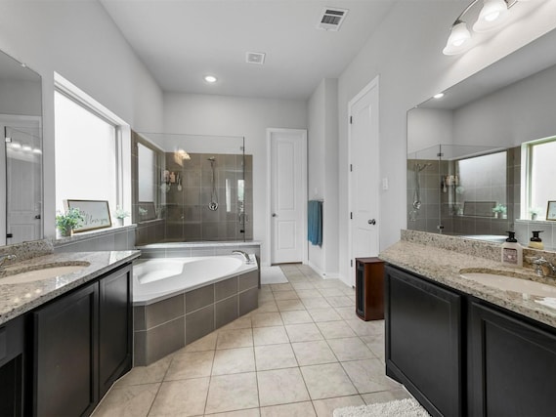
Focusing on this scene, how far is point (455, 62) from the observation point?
171cm

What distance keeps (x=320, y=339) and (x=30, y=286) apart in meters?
1.84

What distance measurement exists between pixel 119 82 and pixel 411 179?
299 cm

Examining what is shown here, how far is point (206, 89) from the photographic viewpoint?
410 cm

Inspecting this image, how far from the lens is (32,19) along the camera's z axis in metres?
1.61

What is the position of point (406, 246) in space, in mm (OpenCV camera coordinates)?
(933, 275, 1889)

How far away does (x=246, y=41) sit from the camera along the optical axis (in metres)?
2.90

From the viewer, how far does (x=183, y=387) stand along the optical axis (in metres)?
1.57

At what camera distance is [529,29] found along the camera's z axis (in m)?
1.25

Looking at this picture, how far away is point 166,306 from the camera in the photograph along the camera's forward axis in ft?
6.21

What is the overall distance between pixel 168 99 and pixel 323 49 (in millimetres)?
2563

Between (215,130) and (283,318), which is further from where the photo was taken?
(215,130)

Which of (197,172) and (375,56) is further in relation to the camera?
(197,172)

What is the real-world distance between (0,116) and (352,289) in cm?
335

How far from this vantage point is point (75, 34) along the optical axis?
203 centimetres

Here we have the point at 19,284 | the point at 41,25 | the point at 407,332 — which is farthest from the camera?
the point at 41,25

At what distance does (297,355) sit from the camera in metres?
1.87

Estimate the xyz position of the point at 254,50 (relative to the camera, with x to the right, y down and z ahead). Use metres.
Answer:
(-0.27, -1.84, 3.07)

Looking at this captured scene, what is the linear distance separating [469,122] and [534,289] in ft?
3.40

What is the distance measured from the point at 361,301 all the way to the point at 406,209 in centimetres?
96

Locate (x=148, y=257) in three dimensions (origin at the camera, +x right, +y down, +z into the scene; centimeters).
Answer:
(-157, 59, 319)

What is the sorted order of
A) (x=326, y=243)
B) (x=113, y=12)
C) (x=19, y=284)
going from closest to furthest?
(x=19, y=284), (x=113, y=12), (x=326, y=243)

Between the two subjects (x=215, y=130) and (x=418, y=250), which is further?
(x=215, y=130)
